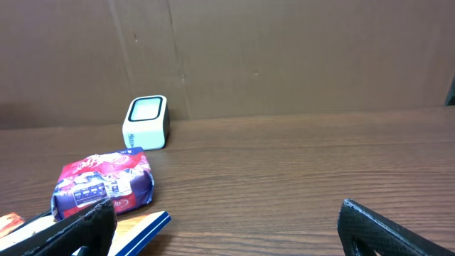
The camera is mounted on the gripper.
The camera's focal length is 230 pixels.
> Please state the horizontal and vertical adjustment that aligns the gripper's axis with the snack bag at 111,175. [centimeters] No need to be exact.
Left: 16 centimeters, down: 12 centimeters
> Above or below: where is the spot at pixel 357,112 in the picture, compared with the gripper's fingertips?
Above
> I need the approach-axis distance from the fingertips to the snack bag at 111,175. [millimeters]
Approximately 193 millimeters
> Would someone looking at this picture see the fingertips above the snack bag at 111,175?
No
